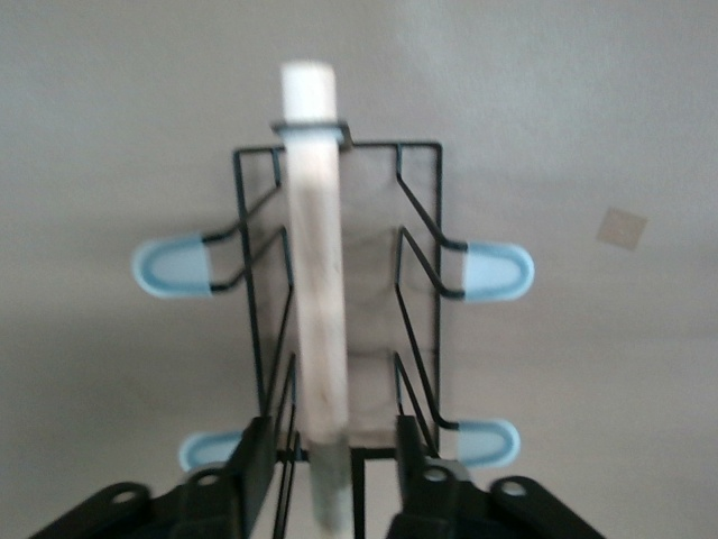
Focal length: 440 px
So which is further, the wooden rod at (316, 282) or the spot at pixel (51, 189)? The spot at pixel (51, 189)
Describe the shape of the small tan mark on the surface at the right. It is roughly square.
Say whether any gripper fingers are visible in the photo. Yes, they are.
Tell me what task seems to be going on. The gripper seems to be placing a pale rod on a black wire rack or picking it up from there.
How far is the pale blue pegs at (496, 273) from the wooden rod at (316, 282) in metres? 0.066 meters
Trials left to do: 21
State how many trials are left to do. 21 trials
